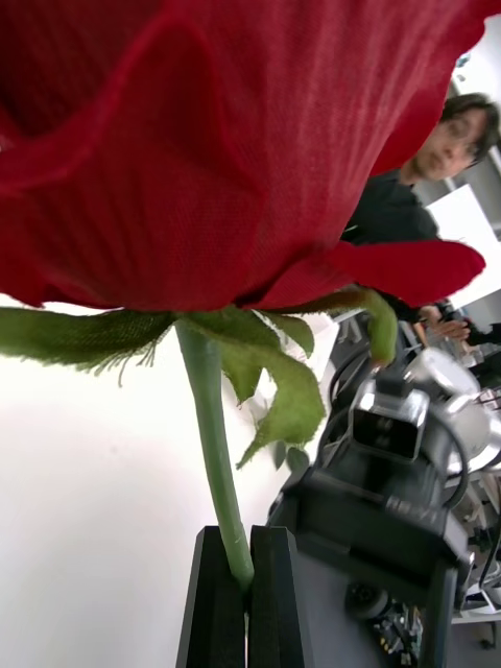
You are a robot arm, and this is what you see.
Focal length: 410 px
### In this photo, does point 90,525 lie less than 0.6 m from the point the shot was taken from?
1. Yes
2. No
1.

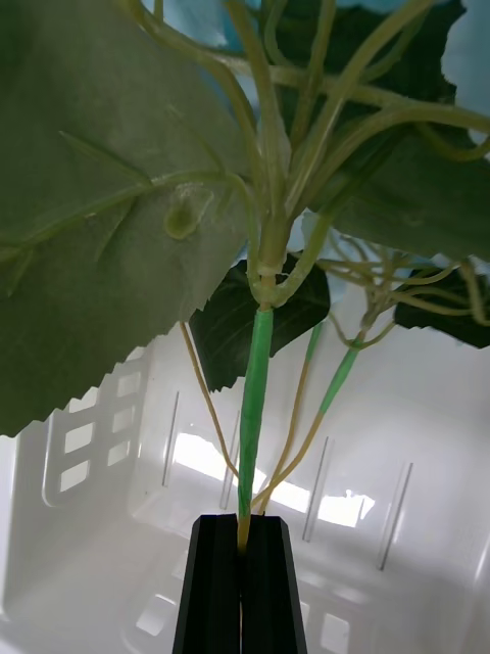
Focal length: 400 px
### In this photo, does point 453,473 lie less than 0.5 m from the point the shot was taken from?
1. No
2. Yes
2.

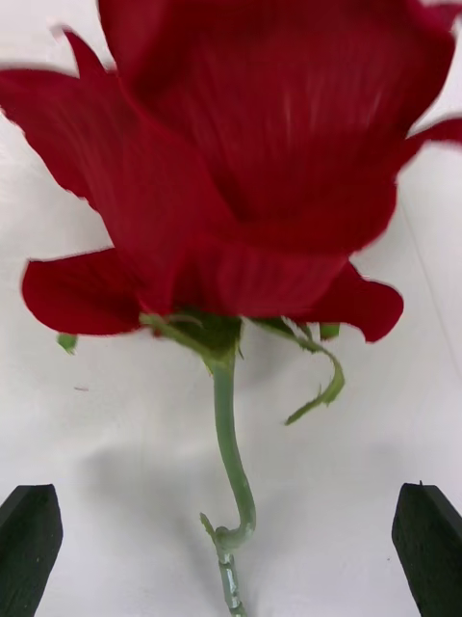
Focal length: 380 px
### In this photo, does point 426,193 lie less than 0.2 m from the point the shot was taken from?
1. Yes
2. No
1.

